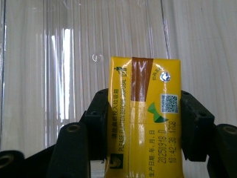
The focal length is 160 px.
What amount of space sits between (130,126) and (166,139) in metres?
0.017

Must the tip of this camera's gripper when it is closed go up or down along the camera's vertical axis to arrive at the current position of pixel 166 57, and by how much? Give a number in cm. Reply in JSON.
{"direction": "up", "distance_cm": 5.0}

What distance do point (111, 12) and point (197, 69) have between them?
147 millimetres

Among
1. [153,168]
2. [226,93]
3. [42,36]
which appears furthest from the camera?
[42,36]

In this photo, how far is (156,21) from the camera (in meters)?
0.230

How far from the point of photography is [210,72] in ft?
0.711

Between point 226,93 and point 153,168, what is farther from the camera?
point 226,93

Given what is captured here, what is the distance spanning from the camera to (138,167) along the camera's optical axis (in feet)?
0.216

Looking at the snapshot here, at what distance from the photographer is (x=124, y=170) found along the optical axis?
0.219ft

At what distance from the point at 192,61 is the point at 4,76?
264 mm

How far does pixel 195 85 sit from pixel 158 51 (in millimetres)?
69

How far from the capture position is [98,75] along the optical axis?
22.4cm

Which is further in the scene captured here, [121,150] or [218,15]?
[218,15]

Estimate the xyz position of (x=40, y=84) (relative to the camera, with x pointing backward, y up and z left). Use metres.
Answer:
(-0.227, 0.006, 0.108)

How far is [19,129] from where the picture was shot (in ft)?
0.723

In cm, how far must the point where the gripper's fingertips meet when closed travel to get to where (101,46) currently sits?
14.0

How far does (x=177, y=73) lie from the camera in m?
0.074

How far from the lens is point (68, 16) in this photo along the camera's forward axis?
238 millimetres

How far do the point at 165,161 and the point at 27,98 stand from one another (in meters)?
0.215

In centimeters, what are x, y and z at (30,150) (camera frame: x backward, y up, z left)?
(-21.6, -8.1, 11.5)

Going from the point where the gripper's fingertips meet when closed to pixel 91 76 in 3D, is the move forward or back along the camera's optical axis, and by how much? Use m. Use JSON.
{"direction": "forward", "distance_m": 0.112}

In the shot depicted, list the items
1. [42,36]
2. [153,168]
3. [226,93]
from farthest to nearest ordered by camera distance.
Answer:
[42,36] > [226,93] > [153,168]

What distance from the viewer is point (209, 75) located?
0.216 meters

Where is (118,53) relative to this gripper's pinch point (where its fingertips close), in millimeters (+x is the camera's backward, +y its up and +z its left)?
(-115, 57, 13)

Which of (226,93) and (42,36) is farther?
(42,36)

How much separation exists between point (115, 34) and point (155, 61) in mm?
170

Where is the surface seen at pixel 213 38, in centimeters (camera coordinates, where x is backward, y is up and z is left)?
(-22.3, 7.2, -13.6)
